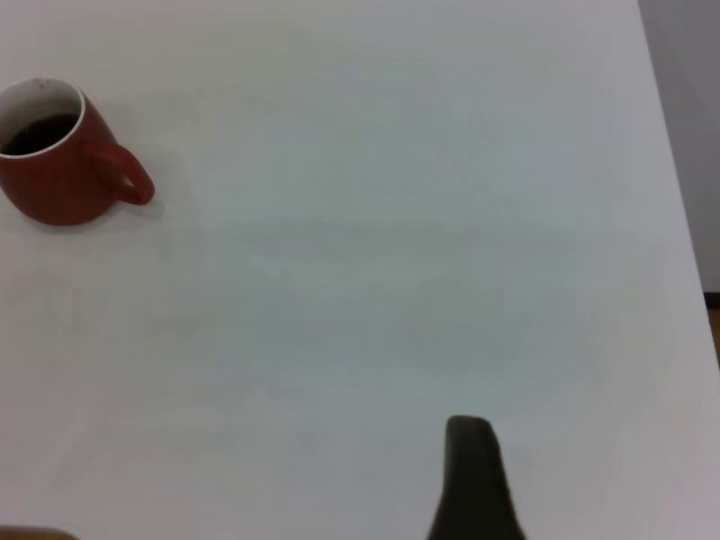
The estimated depth of point (x=330, y=479) from the camera is 46 cm.
Of the two, point (x=334, y=135) and point (x=692, y=362), the farther is point (x=334, y=135).
Relative to the camera, point (x=359, y=300) sits at a depth of 53 cm.
The segment joining point (x=606, y=131) and point (x=647, y=208) has a length of 9 cm.
The camera sees point (x=606, y=131) at a depth of 61 cm.
In camera coordinates, point (x=50, y=83) has a depth of 54 cm.
